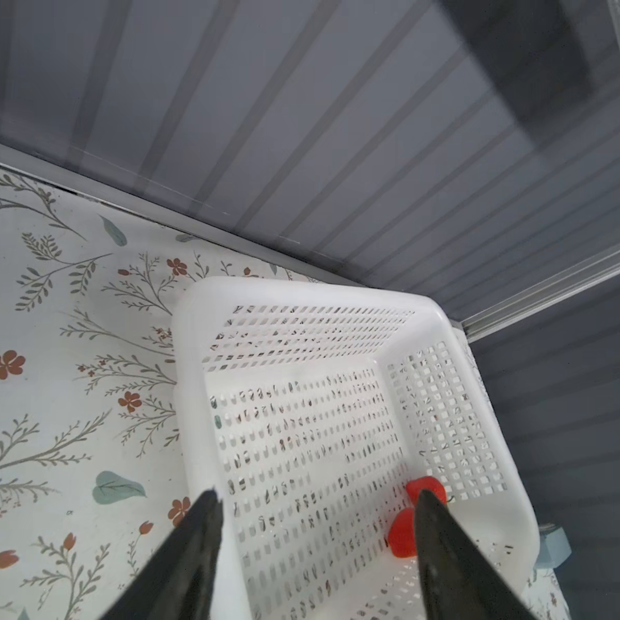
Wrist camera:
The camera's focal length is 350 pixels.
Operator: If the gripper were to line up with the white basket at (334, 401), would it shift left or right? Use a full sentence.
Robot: Relative to the end effector, the white basket at (334, 401) falls on the right.
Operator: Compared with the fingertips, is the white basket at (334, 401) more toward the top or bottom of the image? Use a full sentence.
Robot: The white basket at (334, 401) is nearer the top of the image than the fingertips.
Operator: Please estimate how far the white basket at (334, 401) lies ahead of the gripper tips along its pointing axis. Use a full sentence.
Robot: Measured along the approach axis, the fingertips are short of the white basket at (334, 401) by 237 mm.
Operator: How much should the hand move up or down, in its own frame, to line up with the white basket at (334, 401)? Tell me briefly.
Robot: The gripper should go 170 mm down.
